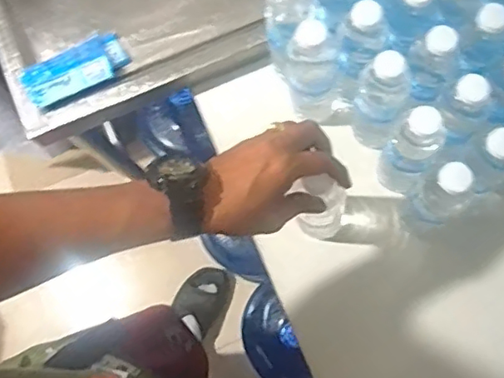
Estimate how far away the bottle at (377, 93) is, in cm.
66.7
